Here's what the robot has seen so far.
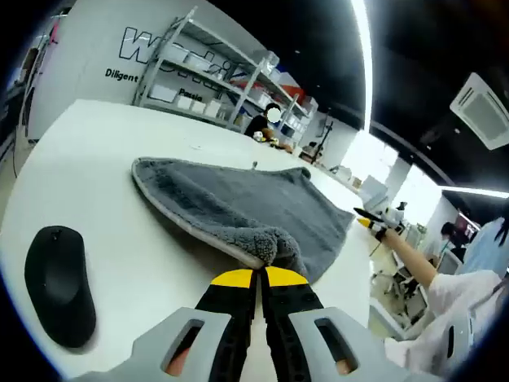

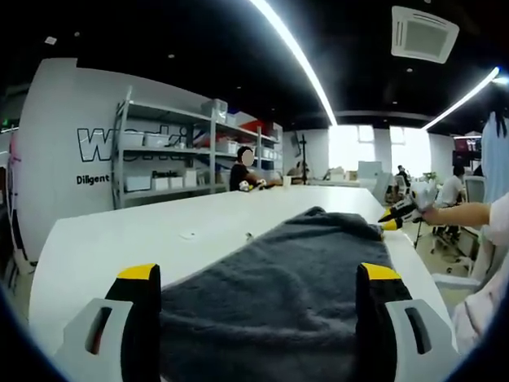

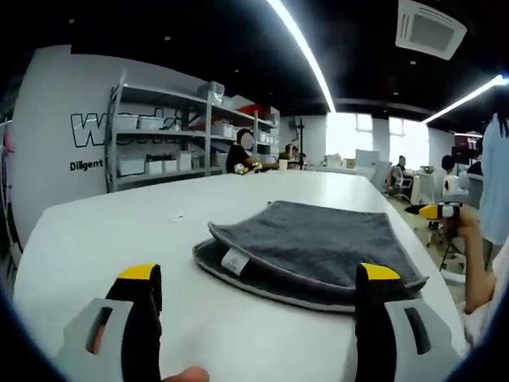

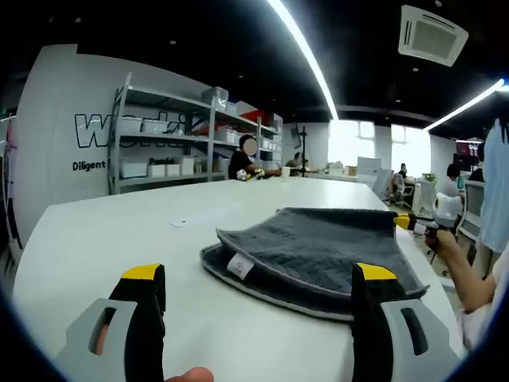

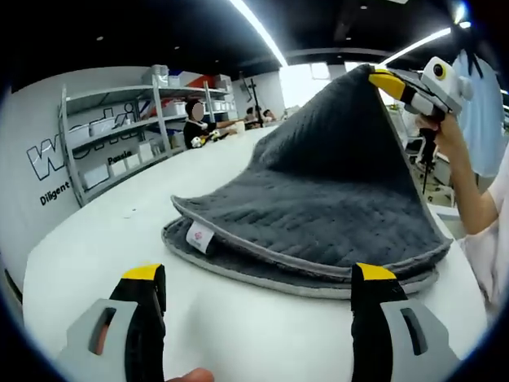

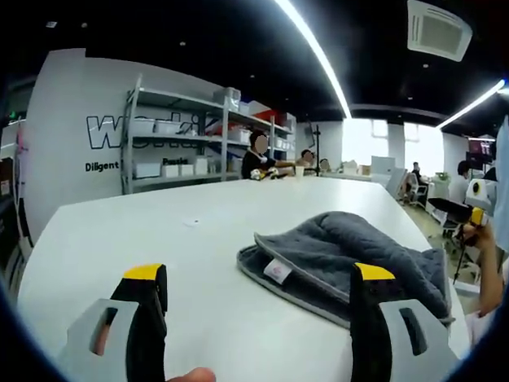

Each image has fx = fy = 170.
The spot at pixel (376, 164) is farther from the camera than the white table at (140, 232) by 417.5 cm.
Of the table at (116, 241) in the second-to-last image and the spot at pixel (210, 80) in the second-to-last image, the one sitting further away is the spot at pixel (210, 80) in the second-to-last image.
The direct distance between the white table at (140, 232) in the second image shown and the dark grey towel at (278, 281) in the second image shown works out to 44.1 cm.
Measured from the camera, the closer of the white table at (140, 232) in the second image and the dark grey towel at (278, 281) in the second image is the dark grey towel.
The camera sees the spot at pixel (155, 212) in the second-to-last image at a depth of 31.1 cm.
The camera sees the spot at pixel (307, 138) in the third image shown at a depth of 601.7 cm.
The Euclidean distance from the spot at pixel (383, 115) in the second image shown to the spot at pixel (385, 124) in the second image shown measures 69.7 cm.
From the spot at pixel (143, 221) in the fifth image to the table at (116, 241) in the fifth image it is 7.2 cm.
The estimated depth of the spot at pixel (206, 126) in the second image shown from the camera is 299.0 cm.
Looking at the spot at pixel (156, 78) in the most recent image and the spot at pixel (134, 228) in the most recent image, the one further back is the spot at pixel (156, 78) in the most recent image.
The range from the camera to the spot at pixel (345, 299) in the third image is 13.6 cm.
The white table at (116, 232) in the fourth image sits 30.6 cm from the camera.
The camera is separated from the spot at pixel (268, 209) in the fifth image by 19.0 cm.
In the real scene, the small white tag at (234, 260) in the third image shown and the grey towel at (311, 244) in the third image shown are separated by 12.1 cm, point to point.
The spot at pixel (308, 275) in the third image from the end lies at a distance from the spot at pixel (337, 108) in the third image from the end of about 589.7 cm.
